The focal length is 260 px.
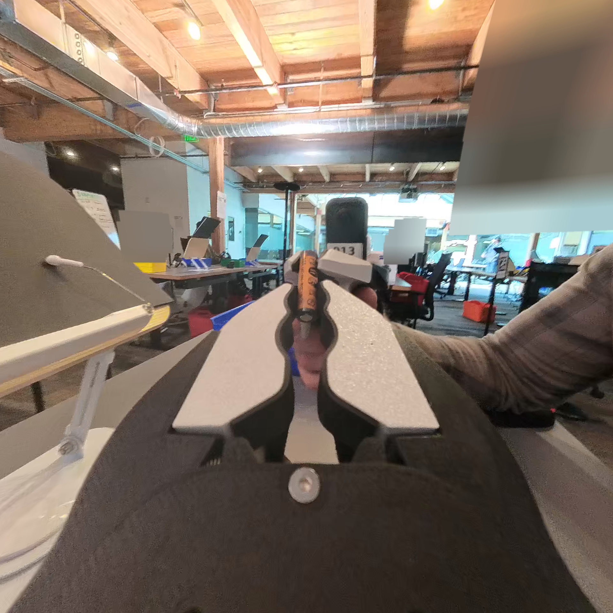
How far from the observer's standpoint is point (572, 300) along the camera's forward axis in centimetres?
32.5

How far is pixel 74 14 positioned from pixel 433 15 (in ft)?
12.92

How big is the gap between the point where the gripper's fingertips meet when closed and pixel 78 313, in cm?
21.7

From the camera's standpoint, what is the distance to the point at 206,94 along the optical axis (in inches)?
155.54

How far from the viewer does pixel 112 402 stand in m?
0.40

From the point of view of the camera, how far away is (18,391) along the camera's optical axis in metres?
1.66

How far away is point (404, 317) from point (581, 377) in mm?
2303

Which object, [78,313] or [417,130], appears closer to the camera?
[78,313]

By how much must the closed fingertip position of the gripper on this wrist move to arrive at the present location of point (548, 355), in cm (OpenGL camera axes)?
(31.4, -7.3, -19.0)

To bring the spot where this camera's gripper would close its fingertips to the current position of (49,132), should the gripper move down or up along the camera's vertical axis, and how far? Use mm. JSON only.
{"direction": "up", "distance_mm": 3242}

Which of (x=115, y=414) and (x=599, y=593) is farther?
(x=115, y=414)

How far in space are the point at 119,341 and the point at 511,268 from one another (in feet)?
13.15

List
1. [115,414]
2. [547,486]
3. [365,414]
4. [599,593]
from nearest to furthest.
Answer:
[365,414], [599,593], [547,486], [115,414]

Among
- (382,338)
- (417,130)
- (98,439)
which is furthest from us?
(417,130)

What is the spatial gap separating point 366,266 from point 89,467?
14.10 inches

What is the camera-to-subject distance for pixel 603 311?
305mm

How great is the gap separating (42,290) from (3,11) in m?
3.61

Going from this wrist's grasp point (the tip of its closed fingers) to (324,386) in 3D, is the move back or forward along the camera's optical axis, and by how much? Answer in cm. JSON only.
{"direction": "back", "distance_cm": 7.0}

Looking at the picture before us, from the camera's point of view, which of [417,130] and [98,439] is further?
[417,130]

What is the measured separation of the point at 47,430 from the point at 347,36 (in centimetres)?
436.4

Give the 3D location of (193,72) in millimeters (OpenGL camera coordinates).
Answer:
(-1605, 3330, -3667)

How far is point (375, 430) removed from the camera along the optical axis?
0.06 meters

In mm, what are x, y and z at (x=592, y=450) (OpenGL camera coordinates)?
(1590, -799, -1432)

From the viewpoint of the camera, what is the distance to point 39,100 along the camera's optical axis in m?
4.49

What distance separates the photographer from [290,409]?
78 mm

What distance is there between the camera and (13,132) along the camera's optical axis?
489.8 cm

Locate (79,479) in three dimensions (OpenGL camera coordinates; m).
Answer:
(-0.232, -0.176, -0.263)
